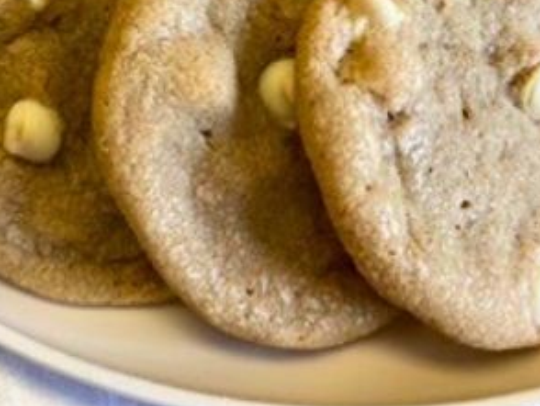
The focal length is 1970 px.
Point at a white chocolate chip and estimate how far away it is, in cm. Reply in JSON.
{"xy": [280, 90], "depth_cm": 32.2}
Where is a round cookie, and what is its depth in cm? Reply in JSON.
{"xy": [230, 127], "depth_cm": 32.2}
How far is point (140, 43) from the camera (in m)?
0.318
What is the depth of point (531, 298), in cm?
31.4
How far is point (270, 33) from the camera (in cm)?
32.8
